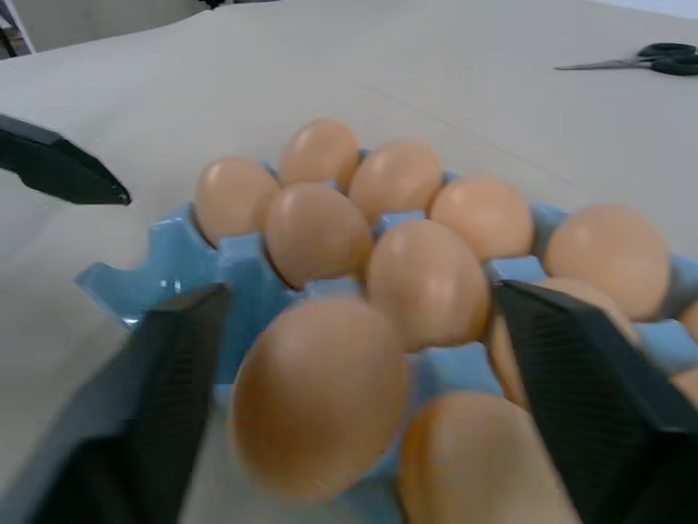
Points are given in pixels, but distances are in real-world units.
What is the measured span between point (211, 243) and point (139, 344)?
4.94 inches

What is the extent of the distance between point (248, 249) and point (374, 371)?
3.64 inches

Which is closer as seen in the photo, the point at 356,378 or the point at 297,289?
the point at 356,378

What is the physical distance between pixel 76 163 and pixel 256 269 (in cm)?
9.0

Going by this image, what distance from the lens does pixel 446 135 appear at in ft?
1.067

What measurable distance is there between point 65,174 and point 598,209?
0.221 meters

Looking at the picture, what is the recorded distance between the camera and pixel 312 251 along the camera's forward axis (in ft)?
0.539

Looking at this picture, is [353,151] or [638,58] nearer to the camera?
[353,151]

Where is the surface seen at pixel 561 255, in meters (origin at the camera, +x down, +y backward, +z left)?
(-0.002, -0.168, -0.085)

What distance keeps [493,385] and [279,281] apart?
3.41 inches

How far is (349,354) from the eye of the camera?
0.296ft

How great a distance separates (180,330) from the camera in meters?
0.071

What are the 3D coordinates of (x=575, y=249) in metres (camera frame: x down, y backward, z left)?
(-0.005, -0.165, -0.089)

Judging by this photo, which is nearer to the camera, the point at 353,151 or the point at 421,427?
the point at 421,427

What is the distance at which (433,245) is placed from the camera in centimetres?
15.2

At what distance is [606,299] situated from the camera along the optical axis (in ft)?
0.477

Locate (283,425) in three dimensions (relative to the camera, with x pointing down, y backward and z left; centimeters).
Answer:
(3.2, -8.5, 1.2)

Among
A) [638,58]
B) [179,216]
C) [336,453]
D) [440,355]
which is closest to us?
[336,453]

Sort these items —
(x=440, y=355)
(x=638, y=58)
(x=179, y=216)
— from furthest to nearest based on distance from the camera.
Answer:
(x=638, y=58), (x=179, y=216), (x=440, y=355)

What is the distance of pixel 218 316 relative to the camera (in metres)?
0.083

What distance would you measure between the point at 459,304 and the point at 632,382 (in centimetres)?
8.3

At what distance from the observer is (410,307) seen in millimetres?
145

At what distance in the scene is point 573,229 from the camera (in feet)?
0.556
